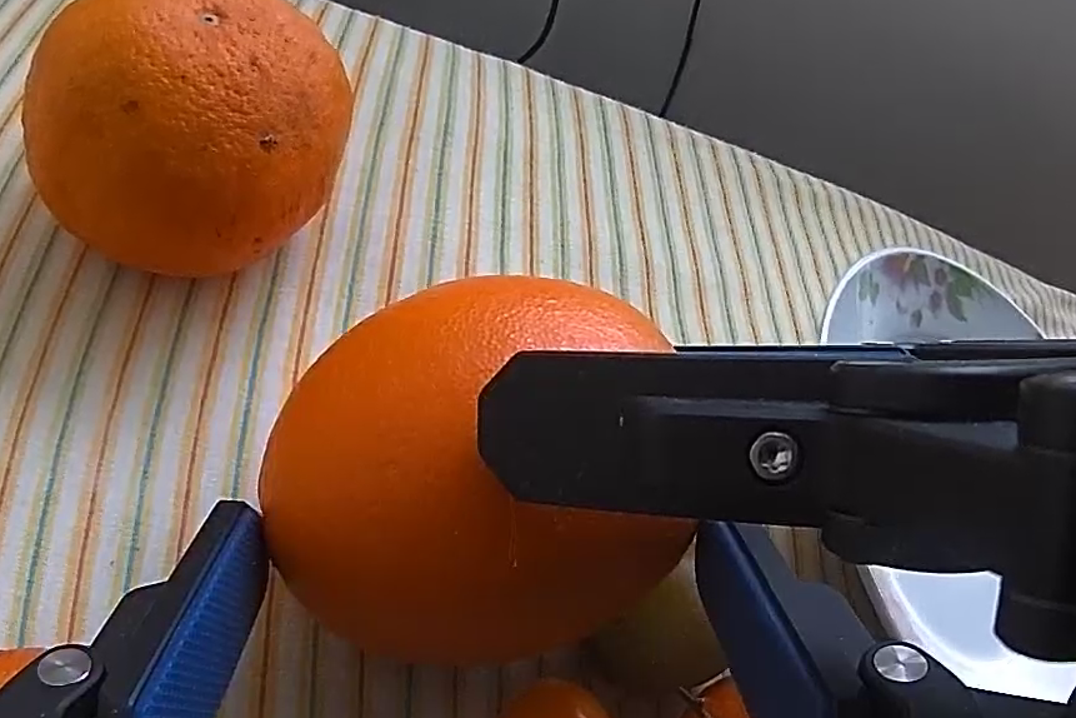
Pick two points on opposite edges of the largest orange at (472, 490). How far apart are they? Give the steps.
Actual span ≈ 5.9 cm
Endpoints: (449, 283), (491, 662)
Apparent span = √((491 - 449)² + (662 - 283)²) = 381 px
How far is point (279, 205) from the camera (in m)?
0.152
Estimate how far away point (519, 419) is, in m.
0.092
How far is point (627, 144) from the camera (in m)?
0.260
